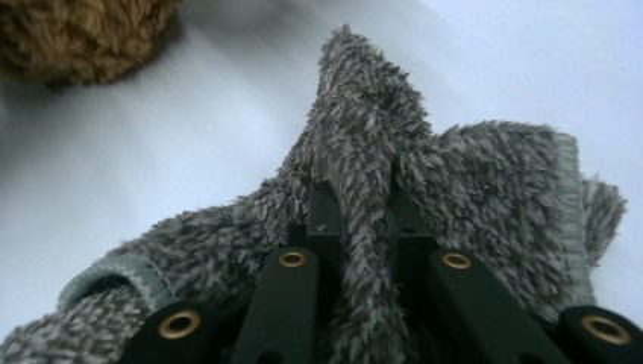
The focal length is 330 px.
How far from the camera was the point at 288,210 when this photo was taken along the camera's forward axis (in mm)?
94

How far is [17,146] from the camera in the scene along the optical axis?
0.141 m

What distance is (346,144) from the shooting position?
0.300 feet

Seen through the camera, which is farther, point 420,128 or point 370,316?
point 420,128

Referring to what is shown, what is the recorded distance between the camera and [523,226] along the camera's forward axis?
0.289 feet

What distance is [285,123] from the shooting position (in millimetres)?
139

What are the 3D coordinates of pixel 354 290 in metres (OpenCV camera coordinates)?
(0.007, 0.023, 0.070)

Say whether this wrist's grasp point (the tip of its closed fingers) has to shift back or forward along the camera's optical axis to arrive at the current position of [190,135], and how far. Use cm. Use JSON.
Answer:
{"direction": "forward", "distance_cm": 2.8}

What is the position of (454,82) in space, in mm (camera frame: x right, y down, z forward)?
(60, -45, 147)

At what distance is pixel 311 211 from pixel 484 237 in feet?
0.153

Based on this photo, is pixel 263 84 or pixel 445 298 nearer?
pixel 445 298

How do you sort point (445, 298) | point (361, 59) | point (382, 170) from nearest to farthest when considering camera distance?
point (445, 298), point (382, 170), point (361, 59)

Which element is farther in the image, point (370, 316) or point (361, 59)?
point (361, 59)

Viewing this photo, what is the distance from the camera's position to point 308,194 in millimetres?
95

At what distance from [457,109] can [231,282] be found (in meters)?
0.114

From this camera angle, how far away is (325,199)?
0.087m

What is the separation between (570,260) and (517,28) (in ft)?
0.416

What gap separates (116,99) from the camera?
153 mm

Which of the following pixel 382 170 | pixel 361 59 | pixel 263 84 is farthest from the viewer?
pixel 263 84

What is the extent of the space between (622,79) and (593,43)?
22 millimetres

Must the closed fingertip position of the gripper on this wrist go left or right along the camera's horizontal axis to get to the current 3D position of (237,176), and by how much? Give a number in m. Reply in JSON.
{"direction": "left", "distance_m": 0.042}

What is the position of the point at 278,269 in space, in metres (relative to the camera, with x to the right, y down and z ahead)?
(-0.008, 0.017, 0.065)

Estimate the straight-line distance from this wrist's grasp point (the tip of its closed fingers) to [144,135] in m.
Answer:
0.095

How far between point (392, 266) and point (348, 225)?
0.045 feet

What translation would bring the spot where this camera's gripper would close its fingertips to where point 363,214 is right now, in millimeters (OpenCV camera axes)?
(1, -1, -33)

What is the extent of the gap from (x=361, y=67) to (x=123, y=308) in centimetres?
9.2

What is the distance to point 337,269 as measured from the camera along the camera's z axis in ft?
0.244
